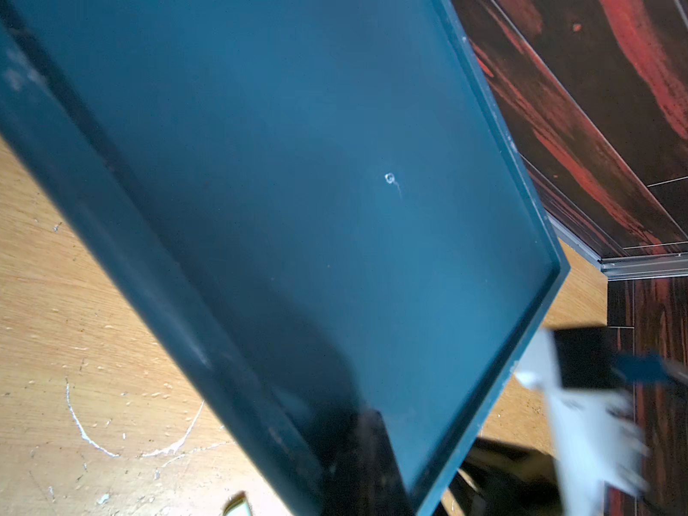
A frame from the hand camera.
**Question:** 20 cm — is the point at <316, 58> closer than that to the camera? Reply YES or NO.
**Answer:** YES

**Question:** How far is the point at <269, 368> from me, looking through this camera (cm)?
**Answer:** Depth: 8.5 cm.

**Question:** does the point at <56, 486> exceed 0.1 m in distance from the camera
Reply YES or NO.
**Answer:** YES

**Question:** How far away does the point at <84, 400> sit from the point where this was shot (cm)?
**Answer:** It's 23.6 cm away.

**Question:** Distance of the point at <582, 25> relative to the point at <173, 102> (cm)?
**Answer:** Estimated: 41.1 cm.

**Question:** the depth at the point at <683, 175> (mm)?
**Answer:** Around 403 mm.

